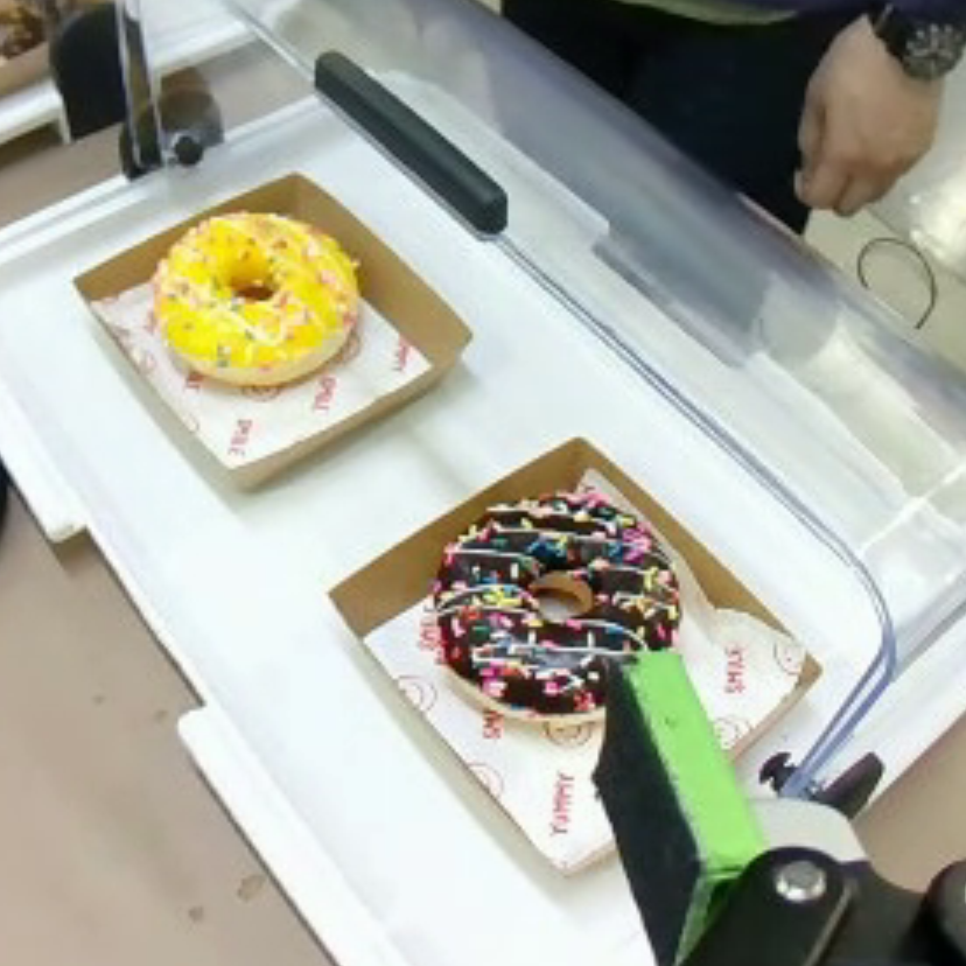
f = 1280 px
**To centre the yellow donut in view, should the wrist camera pan right or left?**
left

**If I add a logo on one half, which half keeps it off the yellow donut, left or right?**
right

